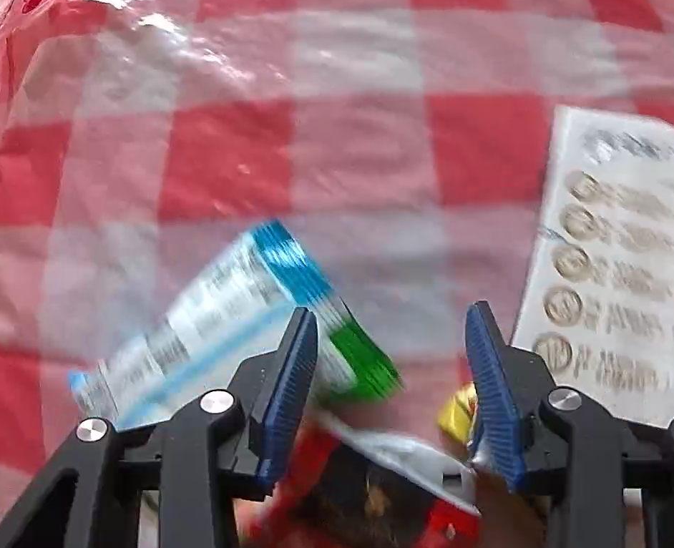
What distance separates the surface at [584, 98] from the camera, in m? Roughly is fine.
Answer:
It's 0.17 m away.
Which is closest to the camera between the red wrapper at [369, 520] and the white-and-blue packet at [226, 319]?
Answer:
The red wrapper, it seems.
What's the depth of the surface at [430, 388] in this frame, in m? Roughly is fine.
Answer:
Roughly 0.15 m from the viewpoint.
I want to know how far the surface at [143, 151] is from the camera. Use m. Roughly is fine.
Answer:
The camera is 0.18 m from the surface at [143, 151].
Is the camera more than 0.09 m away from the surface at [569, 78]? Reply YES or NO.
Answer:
YES
